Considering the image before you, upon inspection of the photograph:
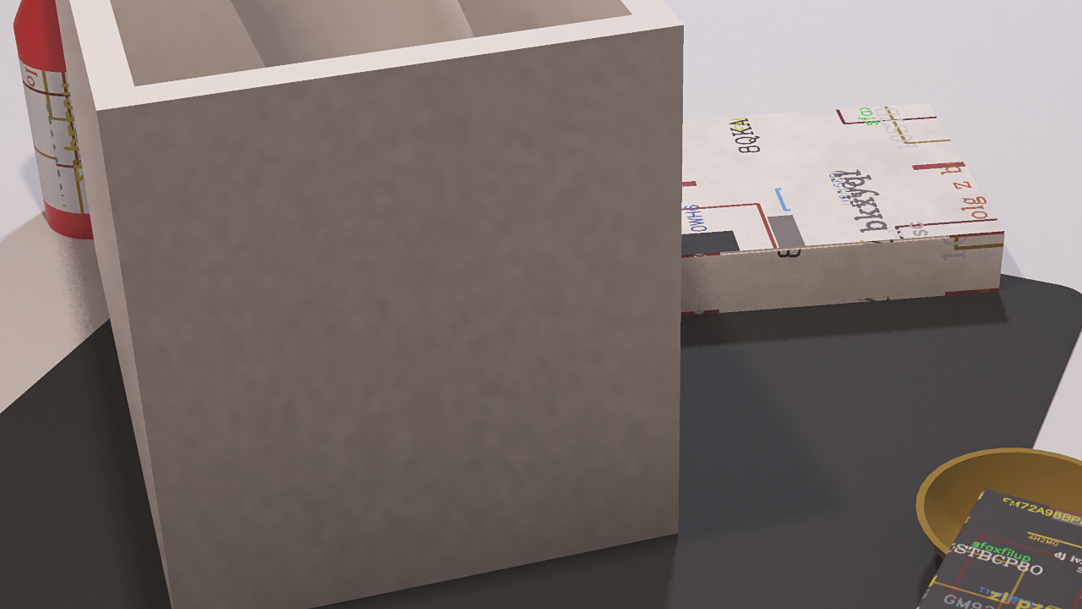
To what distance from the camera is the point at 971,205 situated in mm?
980

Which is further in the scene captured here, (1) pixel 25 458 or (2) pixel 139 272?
(1) pixel 25 458

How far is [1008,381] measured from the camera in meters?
0.91

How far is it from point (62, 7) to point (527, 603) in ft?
1.03

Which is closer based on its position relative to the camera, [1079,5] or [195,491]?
[195,491]

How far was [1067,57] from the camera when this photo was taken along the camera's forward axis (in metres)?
1.19

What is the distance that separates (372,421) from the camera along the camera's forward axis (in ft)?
2.48

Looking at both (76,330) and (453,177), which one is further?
(76,330)

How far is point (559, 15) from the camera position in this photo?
814mm

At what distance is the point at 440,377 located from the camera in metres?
0.76

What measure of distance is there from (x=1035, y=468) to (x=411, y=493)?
0.25 metres

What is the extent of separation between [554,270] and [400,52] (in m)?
0.10

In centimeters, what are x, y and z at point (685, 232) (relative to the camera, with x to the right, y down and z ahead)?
(6.8, -3.4, 96.5)

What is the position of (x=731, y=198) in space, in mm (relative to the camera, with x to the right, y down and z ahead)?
(91, -51, 992)

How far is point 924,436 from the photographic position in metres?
0.88

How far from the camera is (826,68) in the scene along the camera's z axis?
1190 mm

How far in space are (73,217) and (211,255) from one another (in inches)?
14.07
